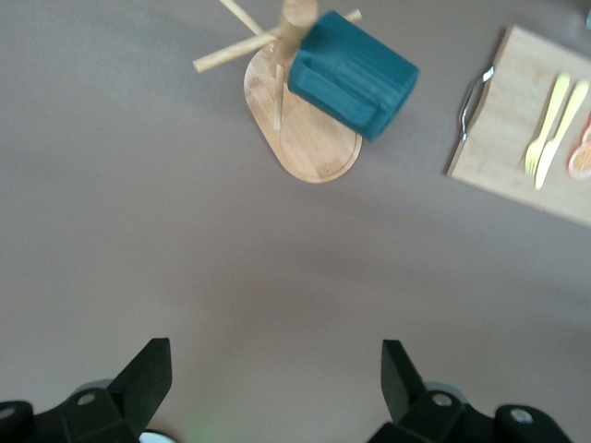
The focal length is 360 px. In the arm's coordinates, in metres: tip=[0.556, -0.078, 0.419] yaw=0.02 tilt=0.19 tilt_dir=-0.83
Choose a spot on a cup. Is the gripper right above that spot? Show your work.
Cup: pixel (355, 75)
Where the gripper would land: (257, 204)
Gap right in the image ≈ 0.081 m
Gap up in the image ≈ 0.150 m
Image right, in the arm's axes = (cos(yaw), sin(yaw)) = (cos(0.02), sin(0.02)) = (1.000, 0.020)
Image up, in the arm's axes = (-sin(yaw), cos(yaw)) = (-0.020, 1.000)
Move = gap right × image right + gap up × image up = 0.081 × (1.000, 0.020) + 0.150 × (-0.020, 1.000) = (0.078, 0.152) m
Target = tip + move = (0.556, -0.078) + (0.078, 0.152) = (0.634, 0.074) m
Length of the move = √(0.078² + 0.152²) = 0.171 m
Lined up (within 0.02 m)? 0.171 ≥ 0.02, so no
